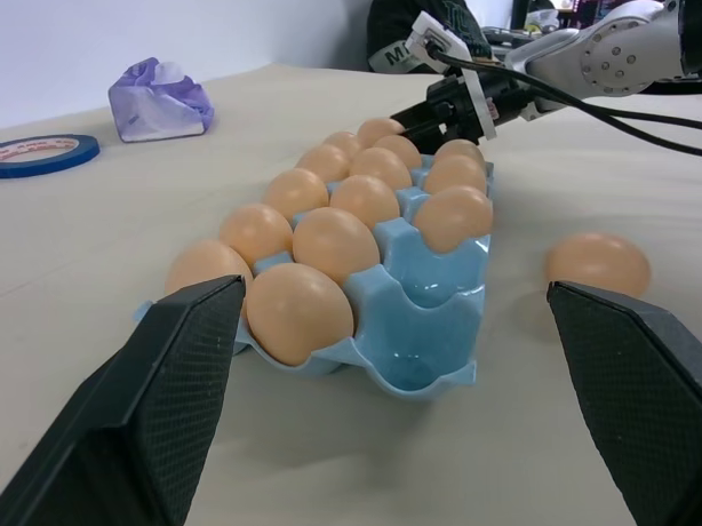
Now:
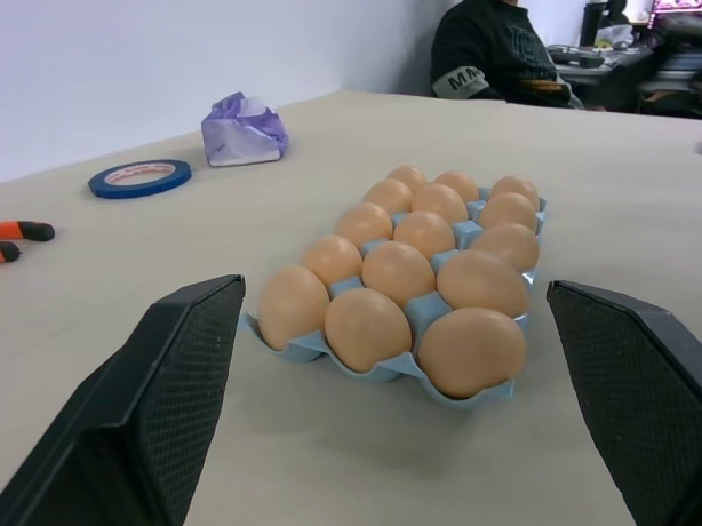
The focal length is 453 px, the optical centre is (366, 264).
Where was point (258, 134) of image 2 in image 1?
[178, 104]
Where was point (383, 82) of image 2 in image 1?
[318, 58]
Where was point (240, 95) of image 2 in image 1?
[154, 60]
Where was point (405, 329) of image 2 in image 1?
[345, 311]
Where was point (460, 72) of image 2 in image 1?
[396, 47]
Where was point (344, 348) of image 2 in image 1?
[271, 336]
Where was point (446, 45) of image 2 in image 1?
[381, 19]
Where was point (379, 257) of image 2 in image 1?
[312, 227]
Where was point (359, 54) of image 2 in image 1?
[290, 25]
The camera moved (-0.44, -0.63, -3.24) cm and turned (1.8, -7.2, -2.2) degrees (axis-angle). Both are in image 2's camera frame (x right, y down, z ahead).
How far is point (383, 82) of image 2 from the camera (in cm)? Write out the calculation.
Match in image 1: (318, 58)
Lens distortion: small
Without the rotation = (318, 58) rotated by (-1.8, 7.2, 2.2) degrees = (383, 75)
Shift in y = 75 - 82 = -7 px, too small to triangulate
Depth ≈ 103.5 cm
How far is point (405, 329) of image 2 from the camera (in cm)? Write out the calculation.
Match in image 1: (345, 311)
Lens distortion: small
Without the rotation = (345, 311) rotated by (-1.8, 7.2, 2.2) degrees = (400, 326)
Shift in x = 400 - 405 = -5 px, too small to triangulate
Depth ≈ 18.7 cm
